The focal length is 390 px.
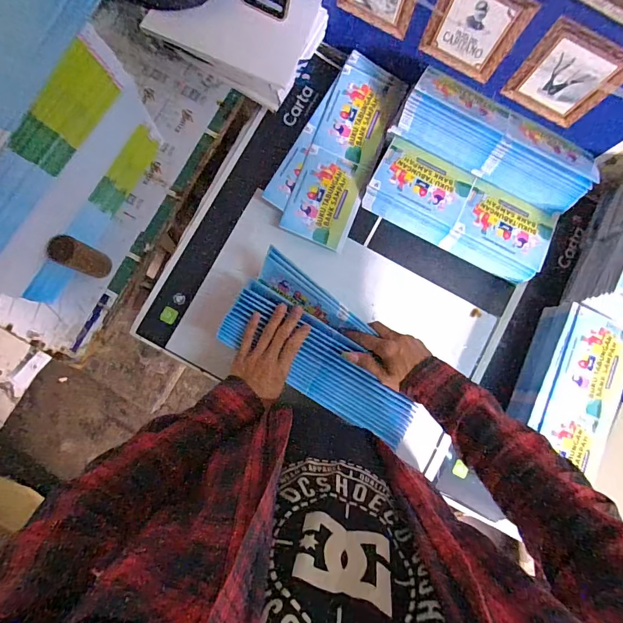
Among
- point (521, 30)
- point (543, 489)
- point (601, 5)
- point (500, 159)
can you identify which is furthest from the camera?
point (500, 159)

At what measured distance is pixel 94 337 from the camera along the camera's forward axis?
62.0 cm

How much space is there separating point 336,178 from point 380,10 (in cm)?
25.7

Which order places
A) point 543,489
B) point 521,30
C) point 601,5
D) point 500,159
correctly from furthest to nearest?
point 500,159 → point 521,30 → point 601,5 → point 543,489

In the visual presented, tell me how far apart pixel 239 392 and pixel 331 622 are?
317mm

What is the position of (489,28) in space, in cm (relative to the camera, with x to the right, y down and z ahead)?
(25.0, -39.7, 54.1)

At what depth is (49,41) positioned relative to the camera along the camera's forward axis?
1.305 feet

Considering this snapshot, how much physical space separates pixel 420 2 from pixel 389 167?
22.6 cm

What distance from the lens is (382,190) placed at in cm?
63.3

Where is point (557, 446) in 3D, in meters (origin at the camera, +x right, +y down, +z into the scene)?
(0.375, 0.206, 0.587)

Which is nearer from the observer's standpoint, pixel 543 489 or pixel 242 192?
pixel 543 489

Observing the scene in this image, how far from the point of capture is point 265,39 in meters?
0.618

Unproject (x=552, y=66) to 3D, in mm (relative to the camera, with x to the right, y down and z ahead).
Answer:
(341, -347, 545)

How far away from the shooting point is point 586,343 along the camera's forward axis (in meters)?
0.602

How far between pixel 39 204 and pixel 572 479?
68.9 cm

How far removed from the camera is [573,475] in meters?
0.397

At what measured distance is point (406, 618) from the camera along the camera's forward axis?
0.793ft

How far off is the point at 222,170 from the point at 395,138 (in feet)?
1.015

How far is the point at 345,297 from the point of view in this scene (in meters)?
0.671

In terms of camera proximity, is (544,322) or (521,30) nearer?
(521,30)

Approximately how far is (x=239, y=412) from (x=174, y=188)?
408 millimetres

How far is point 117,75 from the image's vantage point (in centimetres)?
48.4
